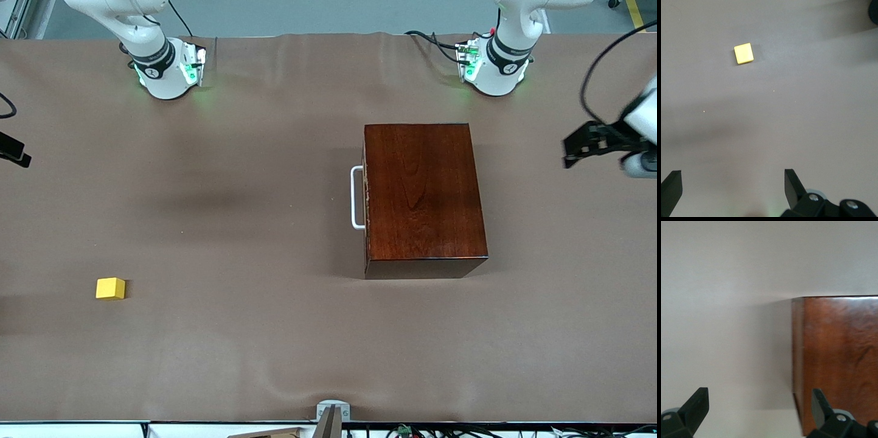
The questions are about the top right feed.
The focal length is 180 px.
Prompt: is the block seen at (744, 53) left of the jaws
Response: no

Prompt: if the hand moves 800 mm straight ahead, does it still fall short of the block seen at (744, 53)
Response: no

